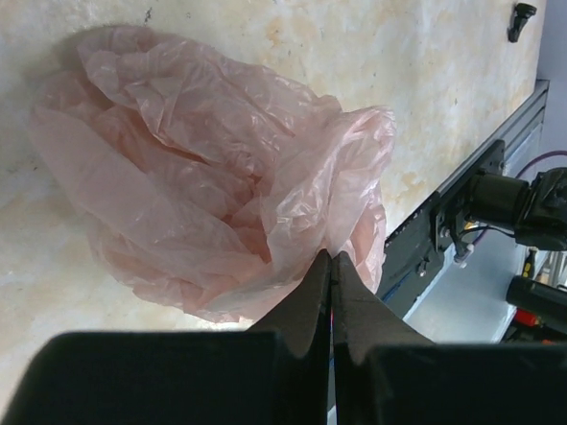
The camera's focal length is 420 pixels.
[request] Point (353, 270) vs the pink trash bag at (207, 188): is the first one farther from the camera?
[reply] No
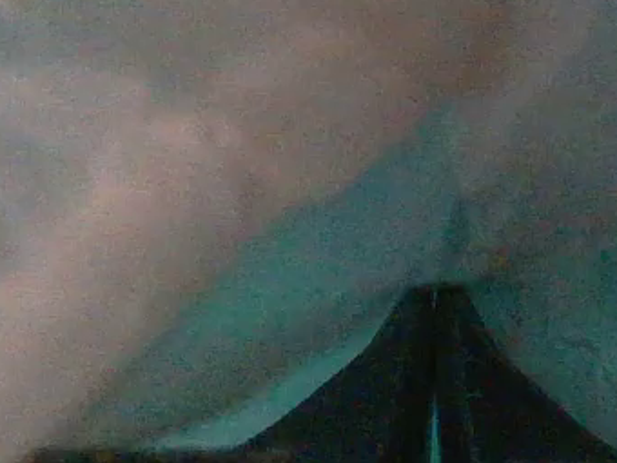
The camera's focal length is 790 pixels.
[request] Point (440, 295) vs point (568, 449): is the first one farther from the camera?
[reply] Yes
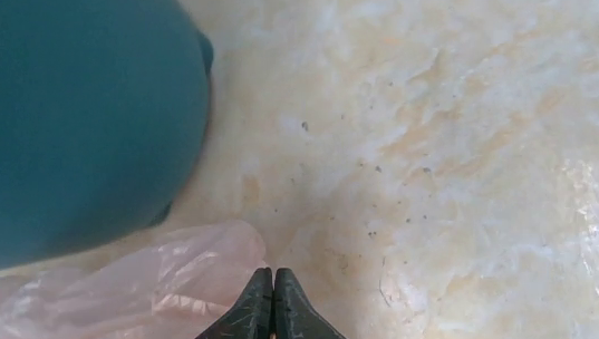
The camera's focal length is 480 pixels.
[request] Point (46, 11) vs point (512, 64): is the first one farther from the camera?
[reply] No
